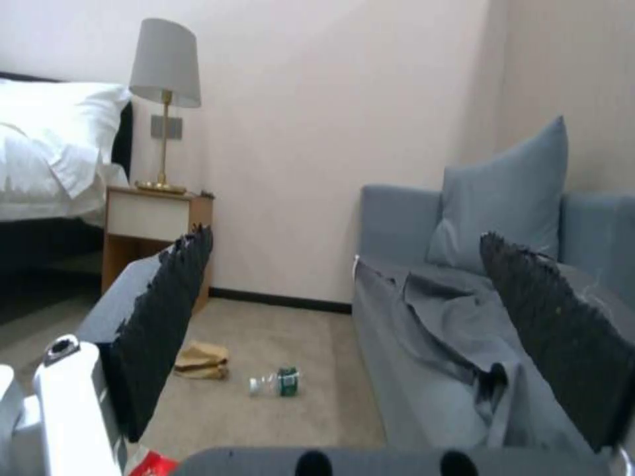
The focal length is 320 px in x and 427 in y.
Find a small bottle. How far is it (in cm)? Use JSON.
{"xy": [281, 384], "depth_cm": 102.2}
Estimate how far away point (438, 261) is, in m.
1.56
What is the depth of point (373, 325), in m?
0.96
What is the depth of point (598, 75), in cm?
114.2
